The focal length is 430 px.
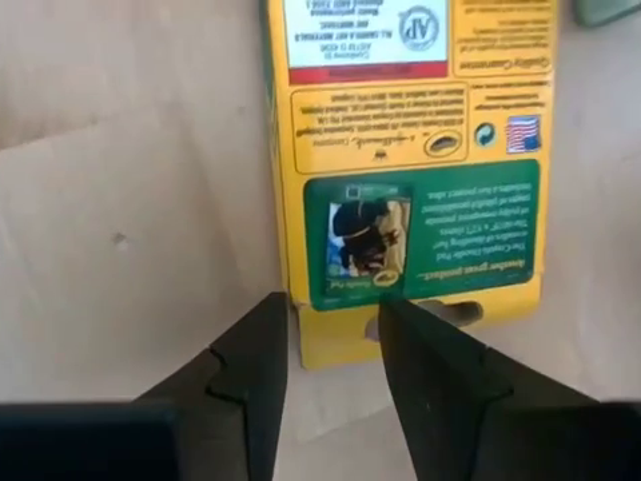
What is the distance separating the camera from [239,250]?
113 mm

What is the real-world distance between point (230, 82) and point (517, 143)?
0.237 feet

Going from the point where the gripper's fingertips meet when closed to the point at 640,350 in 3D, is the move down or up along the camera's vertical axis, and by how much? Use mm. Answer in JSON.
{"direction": "down", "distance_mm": 18}

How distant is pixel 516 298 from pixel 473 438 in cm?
6.3

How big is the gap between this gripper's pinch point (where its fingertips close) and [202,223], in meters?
0.042

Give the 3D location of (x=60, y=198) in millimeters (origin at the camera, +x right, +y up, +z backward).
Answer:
(-63, 10, -101)

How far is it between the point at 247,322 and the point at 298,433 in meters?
0.054

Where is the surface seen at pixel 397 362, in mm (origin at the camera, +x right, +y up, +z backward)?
(16, -26, -94)

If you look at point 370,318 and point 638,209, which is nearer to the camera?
point 370,318

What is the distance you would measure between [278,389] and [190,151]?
2.41 inches

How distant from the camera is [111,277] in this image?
10.6cm

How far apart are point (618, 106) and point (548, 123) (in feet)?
0.152

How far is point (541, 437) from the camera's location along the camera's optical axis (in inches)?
1.98

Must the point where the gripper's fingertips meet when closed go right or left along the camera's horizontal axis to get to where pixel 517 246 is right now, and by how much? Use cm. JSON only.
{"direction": "right", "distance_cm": 4.5}

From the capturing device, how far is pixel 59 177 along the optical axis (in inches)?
3.97

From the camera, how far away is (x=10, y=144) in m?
0.098

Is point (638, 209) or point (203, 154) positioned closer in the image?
point (203, 154)

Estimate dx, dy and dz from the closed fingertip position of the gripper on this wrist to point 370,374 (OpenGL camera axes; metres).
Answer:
(0.009, -0.021, -0.016)

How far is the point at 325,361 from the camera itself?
11.4 centimetres

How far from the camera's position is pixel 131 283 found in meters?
0.107

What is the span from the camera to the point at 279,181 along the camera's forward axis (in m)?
0.099

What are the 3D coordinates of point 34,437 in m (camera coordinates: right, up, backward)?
(-0.022, -0.015, -0.032)

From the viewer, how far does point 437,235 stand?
108mm

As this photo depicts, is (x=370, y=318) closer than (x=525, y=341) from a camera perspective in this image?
Yes

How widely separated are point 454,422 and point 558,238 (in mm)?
89
